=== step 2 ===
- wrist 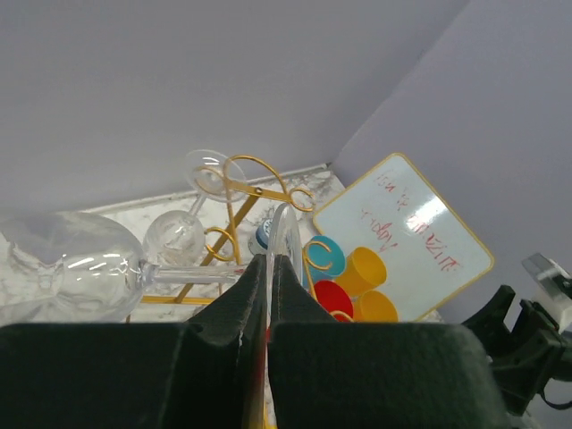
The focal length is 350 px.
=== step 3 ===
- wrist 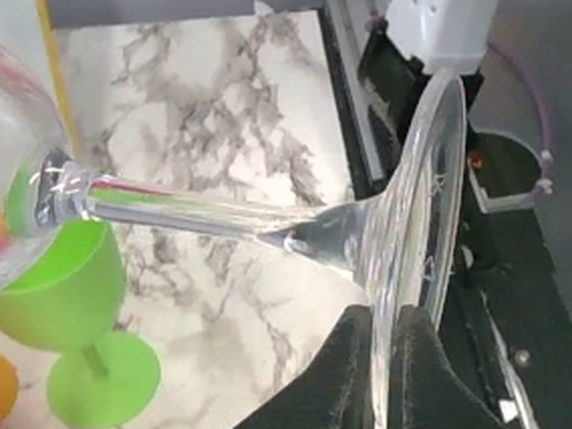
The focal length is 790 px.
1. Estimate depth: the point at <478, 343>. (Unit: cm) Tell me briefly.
The point at <478, 343> sits about 56.8 centimetres away.
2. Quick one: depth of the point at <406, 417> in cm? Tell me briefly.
About 9.1 centimetres from the camera.
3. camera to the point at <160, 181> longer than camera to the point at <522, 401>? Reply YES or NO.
YES
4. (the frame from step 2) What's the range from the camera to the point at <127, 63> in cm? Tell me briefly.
It's 44.4 centimetres away.
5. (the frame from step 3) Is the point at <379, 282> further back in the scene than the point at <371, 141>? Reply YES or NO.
NO
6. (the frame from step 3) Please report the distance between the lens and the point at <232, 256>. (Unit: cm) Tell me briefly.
Depth: 63.7 centimetres.
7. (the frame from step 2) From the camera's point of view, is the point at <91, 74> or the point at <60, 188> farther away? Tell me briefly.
Probably the point at <60, 188>.
